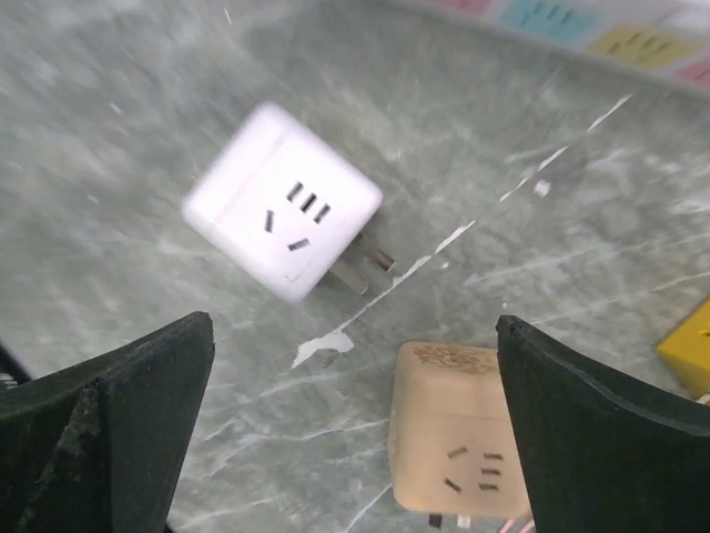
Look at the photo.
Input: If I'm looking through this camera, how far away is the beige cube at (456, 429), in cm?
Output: 18.5cm
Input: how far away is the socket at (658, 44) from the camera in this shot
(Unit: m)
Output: 0.190m
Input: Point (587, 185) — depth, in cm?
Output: 23.4cm
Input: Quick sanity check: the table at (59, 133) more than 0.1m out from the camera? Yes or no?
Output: Yes
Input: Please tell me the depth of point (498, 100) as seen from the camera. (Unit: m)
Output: 0.230m
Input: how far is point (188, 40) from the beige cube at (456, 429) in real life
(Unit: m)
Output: 0.210m
